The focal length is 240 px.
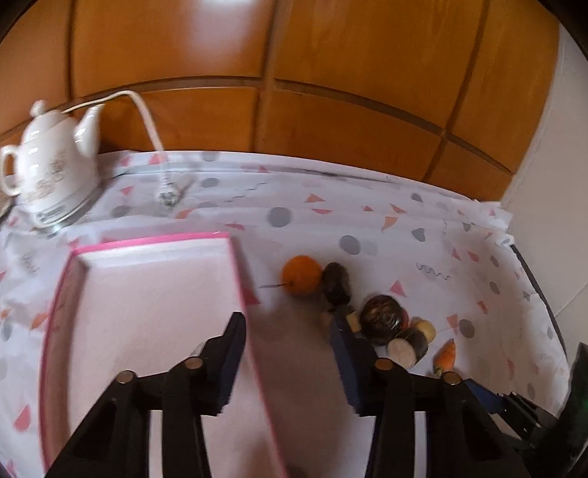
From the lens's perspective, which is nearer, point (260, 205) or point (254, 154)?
point (260, 205)

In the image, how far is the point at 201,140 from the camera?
368 millimetres

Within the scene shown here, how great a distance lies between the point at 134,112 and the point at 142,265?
28.9 centimetres

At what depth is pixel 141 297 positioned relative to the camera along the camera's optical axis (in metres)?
0.185

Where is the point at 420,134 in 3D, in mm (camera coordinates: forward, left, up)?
(405, -260, 220)

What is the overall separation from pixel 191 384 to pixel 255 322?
0.140 meters

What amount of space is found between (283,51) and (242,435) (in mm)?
460

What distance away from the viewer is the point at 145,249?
0.684 feet

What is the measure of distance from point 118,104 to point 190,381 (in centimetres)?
44.6

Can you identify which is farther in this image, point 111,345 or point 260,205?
point 260,205

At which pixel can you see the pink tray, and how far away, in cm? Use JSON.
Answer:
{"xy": [97, 253], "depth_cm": 18.9}

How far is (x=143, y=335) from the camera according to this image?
0.160 meters

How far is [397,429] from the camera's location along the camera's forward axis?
0.043 m

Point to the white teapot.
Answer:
(49, 172)

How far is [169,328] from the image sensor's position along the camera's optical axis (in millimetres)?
172

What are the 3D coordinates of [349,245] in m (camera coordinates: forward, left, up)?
(0.306, -0.073, -0.009)

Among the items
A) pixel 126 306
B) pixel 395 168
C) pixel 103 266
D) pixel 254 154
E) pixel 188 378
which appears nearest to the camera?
pixel 188 378

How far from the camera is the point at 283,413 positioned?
0.143m

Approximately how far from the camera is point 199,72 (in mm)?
284
